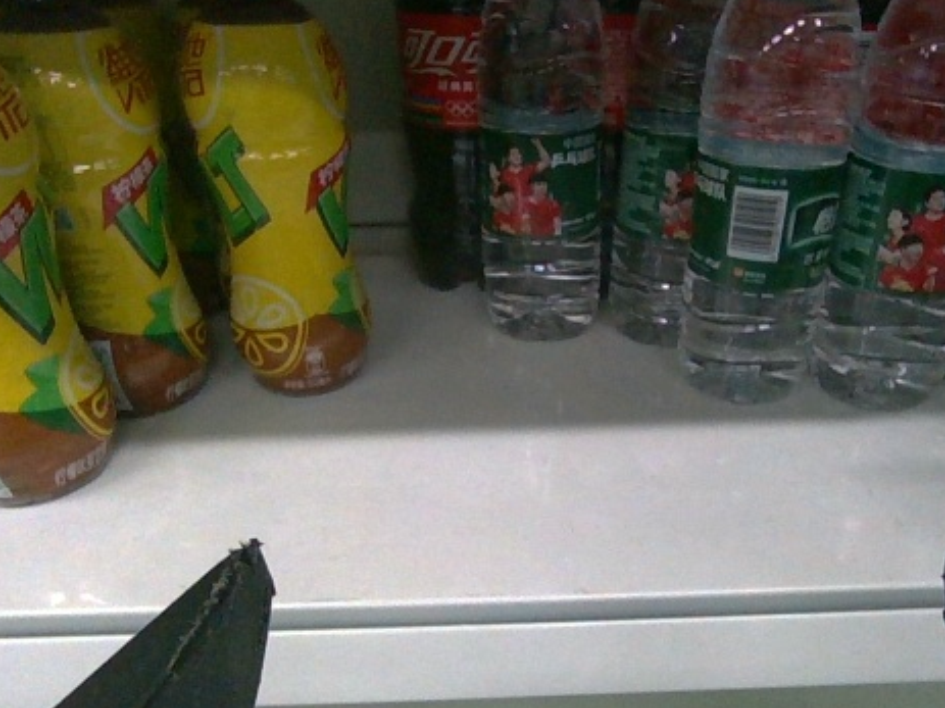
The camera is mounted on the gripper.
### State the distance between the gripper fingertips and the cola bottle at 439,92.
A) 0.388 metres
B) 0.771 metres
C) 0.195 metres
A)

